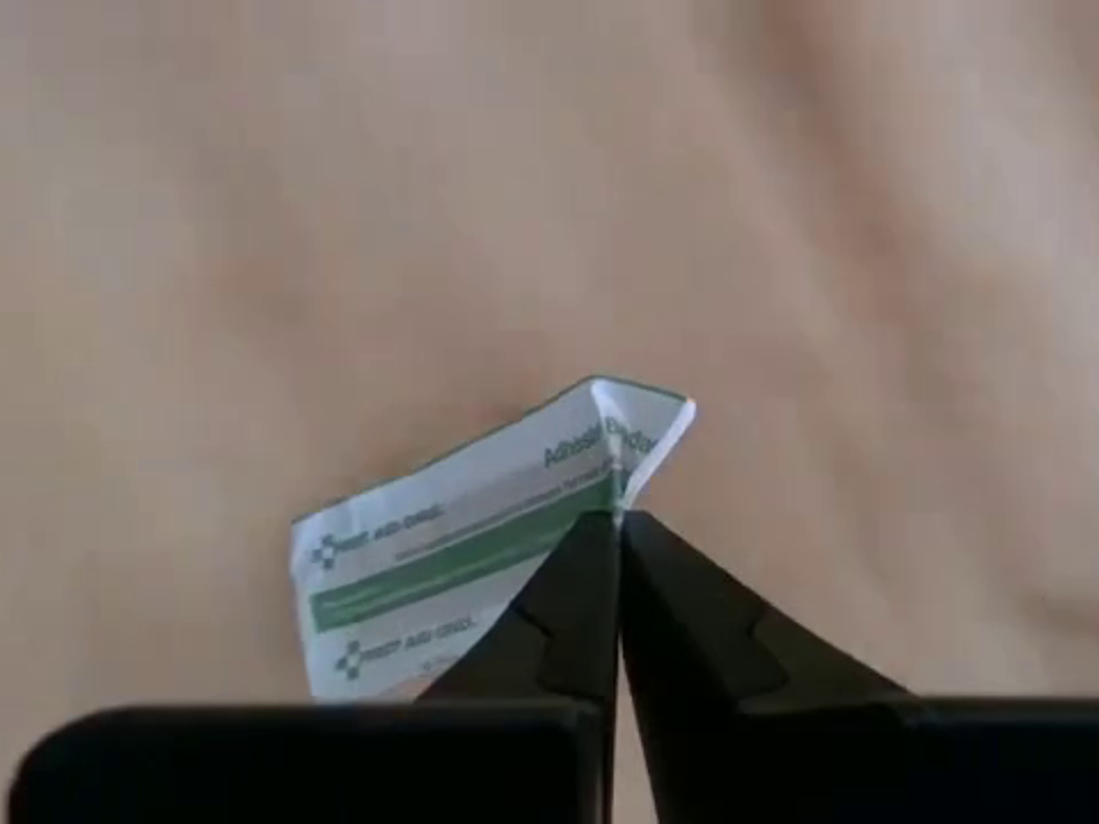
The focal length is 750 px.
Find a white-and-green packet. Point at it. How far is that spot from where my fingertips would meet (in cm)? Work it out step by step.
Where the fingertips would meet: pixel (619, 541), depth ≈ 10.9 cm
White-and-green packet: pixel (420, 552), depth ≈ 13.7 cm
Ahead = object depth − fingertip depth = 13.7 − 10.9 = 2.8 cm
Right of the fingertips ≈ -3.4 cm
Down from the fingertips ≈ 0.7 cm
Distance = √(ahead² + right² + down²) = √(2.8² + (-3.4)² + 0.7²) = 4.5 cm
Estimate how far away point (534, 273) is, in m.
0.138
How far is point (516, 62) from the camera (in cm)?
13.8
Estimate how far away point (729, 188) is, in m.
0.136
